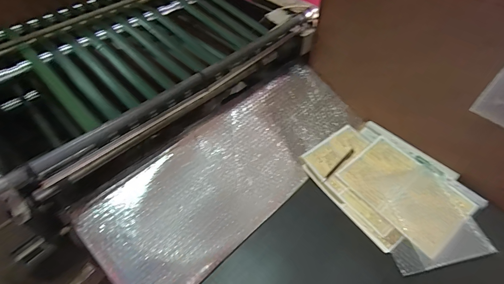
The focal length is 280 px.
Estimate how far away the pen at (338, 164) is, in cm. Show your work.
Edges: (354, 150), (323, 180)
Real size parallel to the image plane: about 12.5 cm
Apparent size = sqrt((354 - 323)^2 + (180 - 150)^2) = 43 px
Depth = focal length * real size / apparent size = 280 * 12.5 / 43 = 81.4 cm
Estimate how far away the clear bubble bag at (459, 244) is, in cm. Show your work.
Edges: (390, 253), (481, 229)
Real size parallel to the image plane: about 23.8 cm
Apparent size = sqrt((481 - 390)^2 + (253 - 229)^2) = 94 px
Depth = focal length * real size / apparent size = 280 * 23.8 / 94 = 70.9 cm
